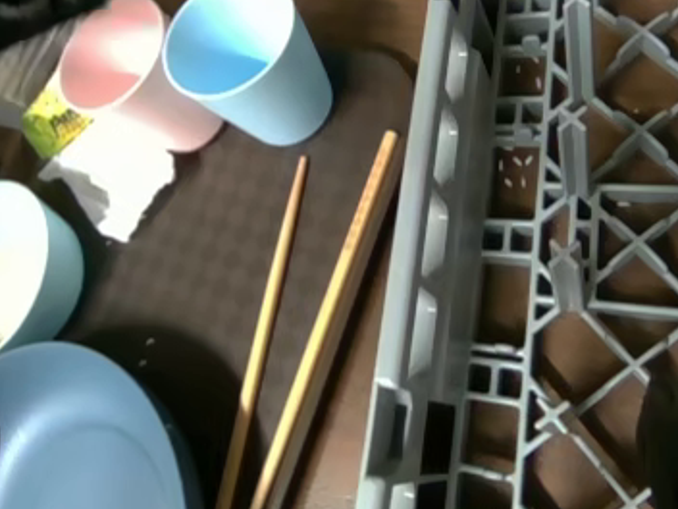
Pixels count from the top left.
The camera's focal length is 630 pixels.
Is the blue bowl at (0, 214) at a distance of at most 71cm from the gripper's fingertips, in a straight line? yep
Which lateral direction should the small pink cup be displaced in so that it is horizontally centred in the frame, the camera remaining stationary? right
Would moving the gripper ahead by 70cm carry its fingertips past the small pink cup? yep
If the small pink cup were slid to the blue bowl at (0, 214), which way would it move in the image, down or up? down
